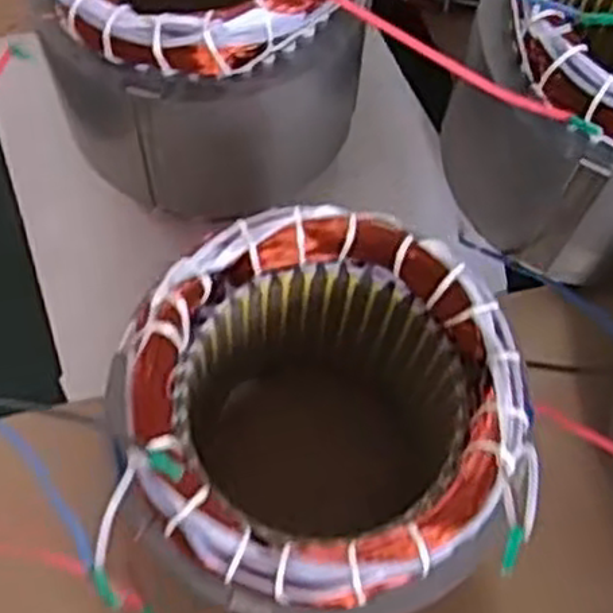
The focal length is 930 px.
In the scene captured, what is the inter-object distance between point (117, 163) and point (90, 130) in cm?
2.4

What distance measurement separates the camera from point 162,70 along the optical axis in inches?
15.62

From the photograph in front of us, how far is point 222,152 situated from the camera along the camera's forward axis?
1.827 feet

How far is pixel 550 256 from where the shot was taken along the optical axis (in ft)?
1.50

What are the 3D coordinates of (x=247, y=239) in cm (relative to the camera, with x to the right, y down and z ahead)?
(-2.1, -2.4, 33.9)

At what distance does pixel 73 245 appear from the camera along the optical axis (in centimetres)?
52.6

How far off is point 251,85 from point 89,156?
0.526 ft

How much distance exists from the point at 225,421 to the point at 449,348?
0.16m

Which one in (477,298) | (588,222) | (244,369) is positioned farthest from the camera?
(244,369)

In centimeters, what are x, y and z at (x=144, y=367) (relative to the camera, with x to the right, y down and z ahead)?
(-5.5, 2.1, 32.1)

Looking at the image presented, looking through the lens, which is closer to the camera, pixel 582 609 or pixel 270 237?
pixel 270 237

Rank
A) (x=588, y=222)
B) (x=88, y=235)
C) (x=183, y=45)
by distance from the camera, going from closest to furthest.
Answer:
(x=183, y=45)
(x=588, y=222)
(x=88, y=235)

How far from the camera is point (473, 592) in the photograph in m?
0.45

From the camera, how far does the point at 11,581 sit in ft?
1.50

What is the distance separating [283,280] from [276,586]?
12.0cm

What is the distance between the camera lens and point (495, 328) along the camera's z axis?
0.33m

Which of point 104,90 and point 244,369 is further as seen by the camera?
point 104,90

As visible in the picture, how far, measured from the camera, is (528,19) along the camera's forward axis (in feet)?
1.29

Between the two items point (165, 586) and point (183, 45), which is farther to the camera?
point (165, 586)

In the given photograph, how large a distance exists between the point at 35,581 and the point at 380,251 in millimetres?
251

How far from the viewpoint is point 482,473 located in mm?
307

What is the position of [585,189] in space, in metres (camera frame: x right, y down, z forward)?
(0.126, -0.053, 0.417)

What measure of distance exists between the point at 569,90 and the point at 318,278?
0.13 metres
